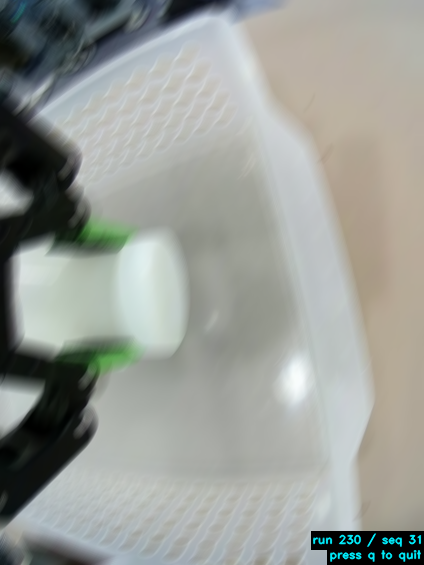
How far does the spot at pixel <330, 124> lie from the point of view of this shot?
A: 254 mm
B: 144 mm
B: 144 mm
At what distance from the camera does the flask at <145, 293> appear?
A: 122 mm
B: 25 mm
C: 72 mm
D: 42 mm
A: 122 mm
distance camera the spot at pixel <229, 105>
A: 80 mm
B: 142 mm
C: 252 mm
B: 142 mm
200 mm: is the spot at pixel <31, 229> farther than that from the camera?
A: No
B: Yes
A: No
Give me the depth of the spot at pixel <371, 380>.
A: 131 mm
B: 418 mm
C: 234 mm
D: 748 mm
A: 131 mm
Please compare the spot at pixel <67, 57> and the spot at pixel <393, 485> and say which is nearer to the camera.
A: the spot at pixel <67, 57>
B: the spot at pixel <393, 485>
B: the spot at pixel <393, 485>
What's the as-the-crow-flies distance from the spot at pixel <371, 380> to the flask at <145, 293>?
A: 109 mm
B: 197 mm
A: 109 mm
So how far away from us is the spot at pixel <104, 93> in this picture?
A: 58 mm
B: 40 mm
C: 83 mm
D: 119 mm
D: 119 mm
